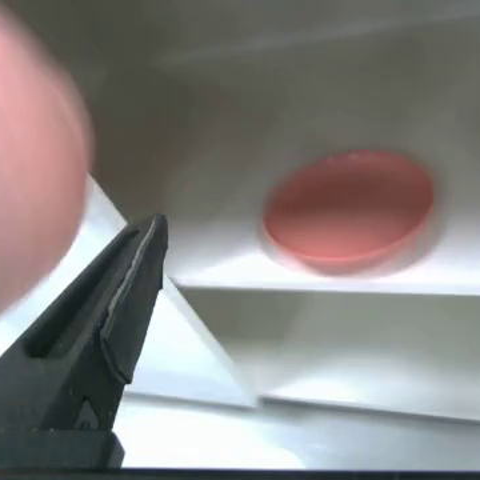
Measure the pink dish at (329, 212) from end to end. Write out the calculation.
Real size ≈ 17.2 cm
Edges: (263, 212), (432, 212)
Apparent size = 432 - 263 = 169 px
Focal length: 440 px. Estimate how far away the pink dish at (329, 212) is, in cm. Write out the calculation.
Depth = focal length × real size / apparent size = 440 × 17.2 / 169 = 44.8 cm
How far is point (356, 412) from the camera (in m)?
0.707
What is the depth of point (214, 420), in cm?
76.2
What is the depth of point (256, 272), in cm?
42.8
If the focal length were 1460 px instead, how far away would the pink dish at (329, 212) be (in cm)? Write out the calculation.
Depth = focal length × real size / apparent size = 1460 × 17.2 / 169 = 148.6 cm
